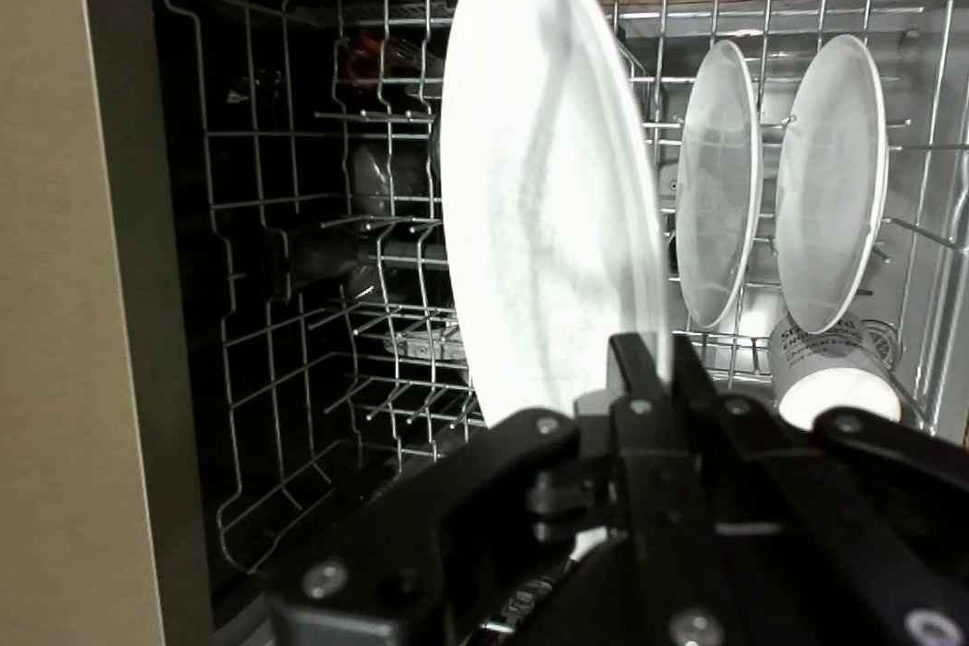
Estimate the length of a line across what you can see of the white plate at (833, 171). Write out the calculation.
True size ≈ 19.0 cm
Edges: (822, 330), (841, 36)
Size in the image = √((841 - 822)² + (330 - 36)²) = 295 px
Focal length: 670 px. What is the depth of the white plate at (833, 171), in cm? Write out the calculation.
Distance = focal length · true size / size in the image = 670 · 19.0 / 295 = 43.2 cm
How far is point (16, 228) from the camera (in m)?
0.373
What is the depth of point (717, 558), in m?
0.080
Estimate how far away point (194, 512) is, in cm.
42.7
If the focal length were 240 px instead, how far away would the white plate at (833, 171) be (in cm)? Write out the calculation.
Distance = focal length · true size / size in the image = 240 · 19.0 / 295 = 15.5 cm
